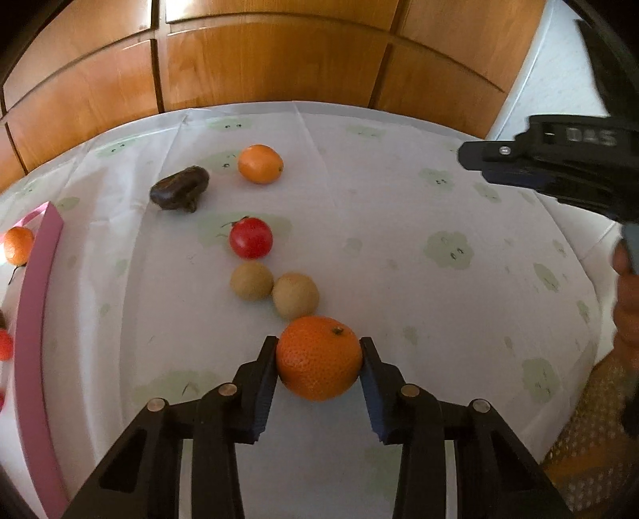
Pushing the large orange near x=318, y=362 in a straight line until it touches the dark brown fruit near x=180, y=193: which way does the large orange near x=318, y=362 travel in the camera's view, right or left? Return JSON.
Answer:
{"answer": "left"}
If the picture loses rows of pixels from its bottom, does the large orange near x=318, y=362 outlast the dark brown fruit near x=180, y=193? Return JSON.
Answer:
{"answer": "no"}
